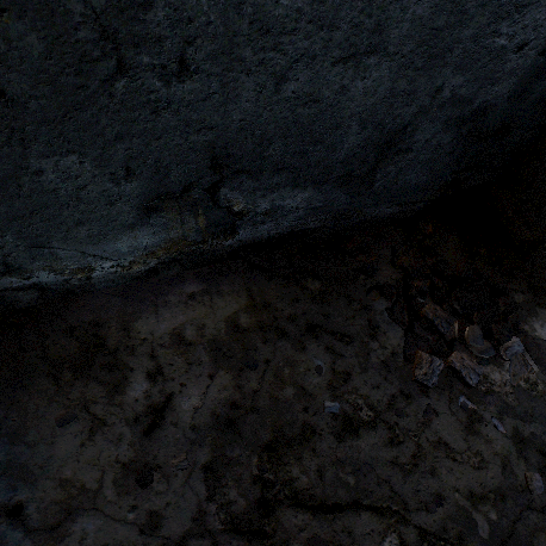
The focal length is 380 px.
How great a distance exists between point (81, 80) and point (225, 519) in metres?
3.22

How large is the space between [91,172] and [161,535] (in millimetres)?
2772

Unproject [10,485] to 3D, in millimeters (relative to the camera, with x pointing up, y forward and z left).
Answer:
(-1658, 2764, 2045)

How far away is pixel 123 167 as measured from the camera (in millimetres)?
2797

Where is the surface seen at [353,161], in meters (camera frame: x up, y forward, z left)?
(1.04, 3.77, -0.76)

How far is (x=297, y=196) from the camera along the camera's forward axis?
3860mm

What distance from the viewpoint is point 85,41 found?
209 cm

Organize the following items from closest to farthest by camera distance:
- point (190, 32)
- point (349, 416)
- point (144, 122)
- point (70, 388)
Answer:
point (190, 32), point (144, 122), point (70, 388), point (349, 416)

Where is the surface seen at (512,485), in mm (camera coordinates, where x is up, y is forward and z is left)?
(-2009, 3479, -2238)

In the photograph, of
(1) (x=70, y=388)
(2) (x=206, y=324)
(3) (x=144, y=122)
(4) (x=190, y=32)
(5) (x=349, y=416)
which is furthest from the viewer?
(2) (x=206, y=324)

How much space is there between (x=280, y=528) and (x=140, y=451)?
1327mm

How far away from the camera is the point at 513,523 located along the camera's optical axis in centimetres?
329

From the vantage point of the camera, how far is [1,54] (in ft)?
6.52

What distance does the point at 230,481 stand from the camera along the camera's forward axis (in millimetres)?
3066

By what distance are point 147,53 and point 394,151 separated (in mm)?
2498

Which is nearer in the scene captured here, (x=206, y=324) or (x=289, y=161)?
(x=289, y=161)

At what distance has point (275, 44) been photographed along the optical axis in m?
2.53

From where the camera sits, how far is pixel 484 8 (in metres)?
2.96

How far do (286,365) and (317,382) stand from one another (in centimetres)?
35

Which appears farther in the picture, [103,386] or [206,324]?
[206,324]

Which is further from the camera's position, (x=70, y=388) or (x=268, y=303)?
(x=268, y=303)

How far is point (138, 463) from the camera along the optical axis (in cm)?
302

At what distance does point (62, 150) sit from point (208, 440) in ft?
8.19
